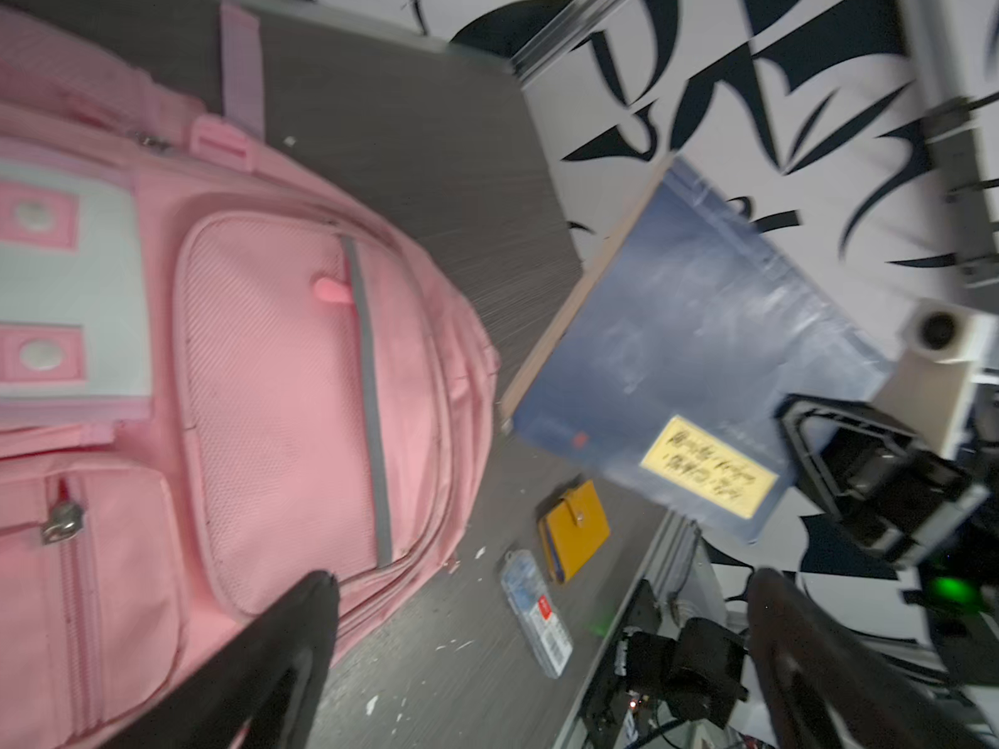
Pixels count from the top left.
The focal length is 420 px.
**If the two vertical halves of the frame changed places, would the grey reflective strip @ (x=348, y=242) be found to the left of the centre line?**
No.

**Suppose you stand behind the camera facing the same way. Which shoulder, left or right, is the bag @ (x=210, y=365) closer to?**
Left.

